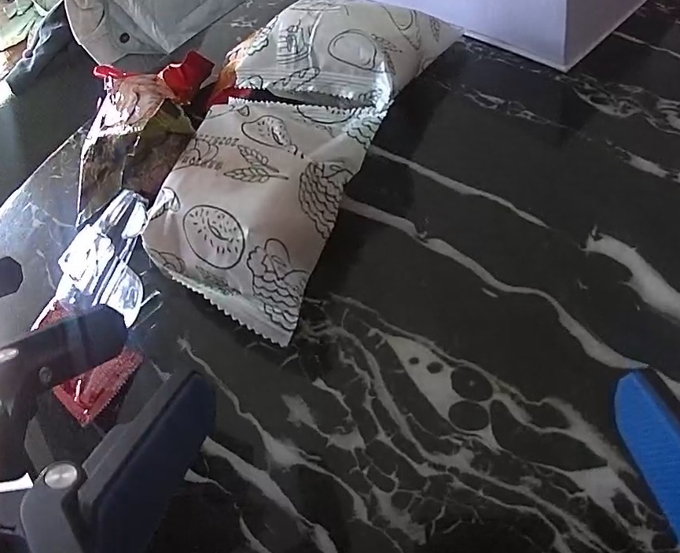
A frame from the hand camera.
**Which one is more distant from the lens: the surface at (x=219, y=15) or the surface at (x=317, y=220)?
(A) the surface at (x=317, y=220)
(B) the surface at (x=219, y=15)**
B

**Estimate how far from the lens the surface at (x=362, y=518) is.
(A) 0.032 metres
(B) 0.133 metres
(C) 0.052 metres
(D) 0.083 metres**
B

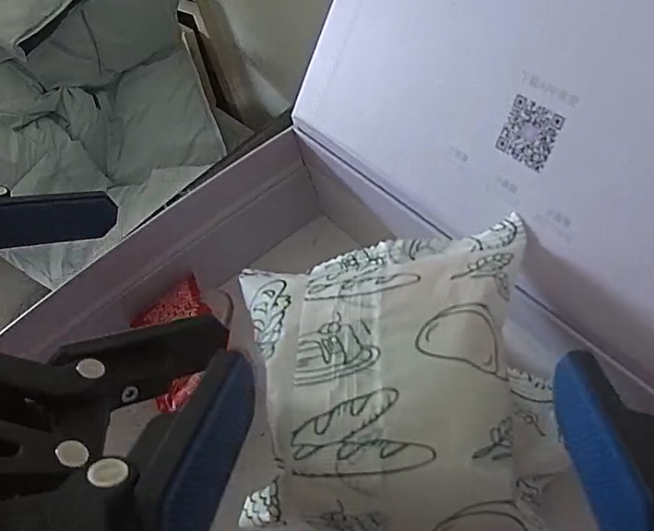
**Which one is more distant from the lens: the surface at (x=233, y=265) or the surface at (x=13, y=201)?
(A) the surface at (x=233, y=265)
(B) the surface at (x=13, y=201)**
A

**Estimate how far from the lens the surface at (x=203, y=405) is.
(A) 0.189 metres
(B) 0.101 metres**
B

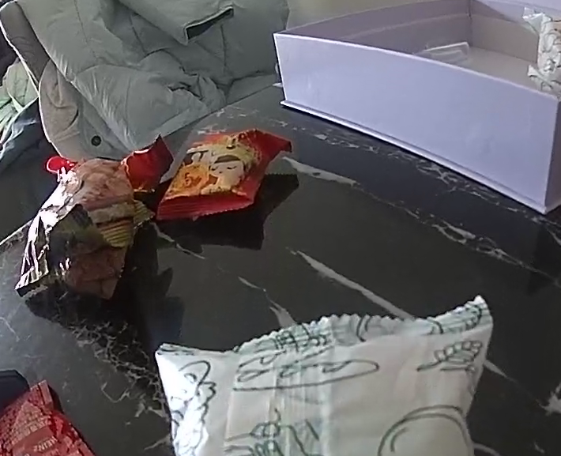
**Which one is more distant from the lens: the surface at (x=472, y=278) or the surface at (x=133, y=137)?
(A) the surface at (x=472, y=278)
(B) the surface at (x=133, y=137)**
B

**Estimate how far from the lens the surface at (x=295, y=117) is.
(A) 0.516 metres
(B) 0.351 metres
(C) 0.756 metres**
B

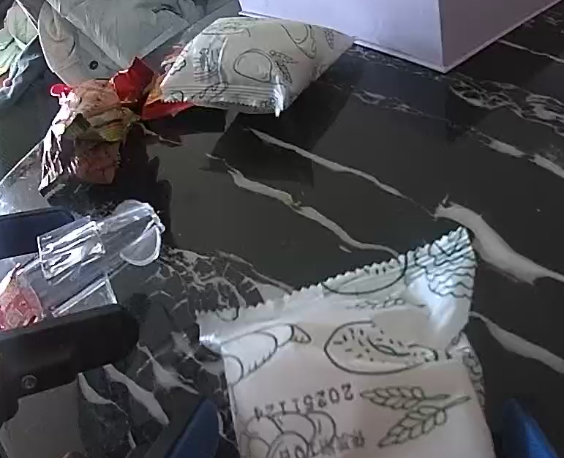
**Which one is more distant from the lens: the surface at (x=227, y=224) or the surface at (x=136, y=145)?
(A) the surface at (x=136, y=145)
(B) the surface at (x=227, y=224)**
A

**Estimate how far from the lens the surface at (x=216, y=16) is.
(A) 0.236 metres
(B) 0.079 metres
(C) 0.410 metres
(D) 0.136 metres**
C

